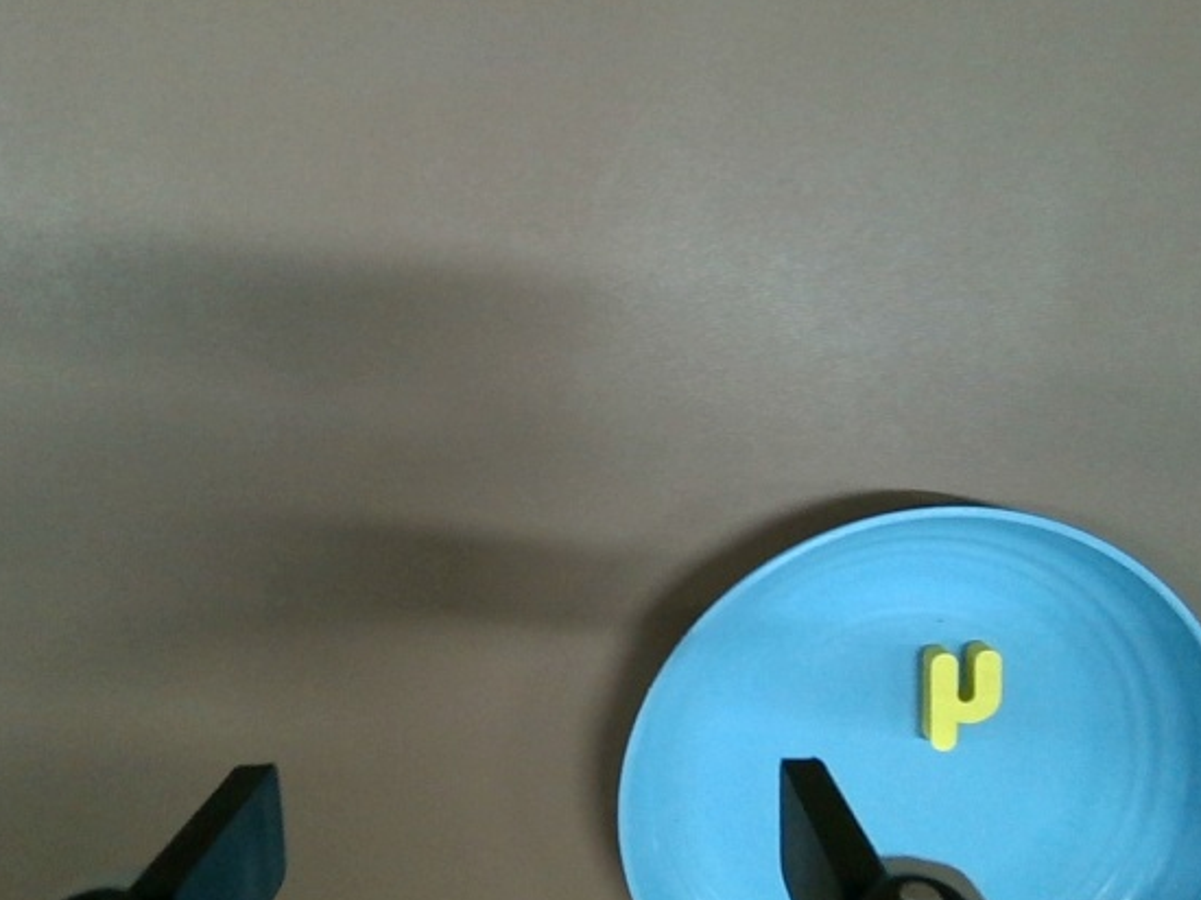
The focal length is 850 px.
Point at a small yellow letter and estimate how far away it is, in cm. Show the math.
Location: (955, 700)
Opposite edges: (922, 696), (1001, 696)
Apparent span = 1001 − 922 = 79 px
Actual span ≈ 2.5 cm
Distance = focal length × actual span / apparent span = 850 × 2.5 / 79 = 26.9 cm
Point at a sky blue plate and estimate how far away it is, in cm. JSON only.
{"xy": [1095, 794], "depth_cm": 28.2}
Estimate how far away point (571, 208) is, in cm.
25.4
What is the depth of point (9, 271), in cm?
25.5
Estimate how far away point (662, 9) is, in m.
0.244
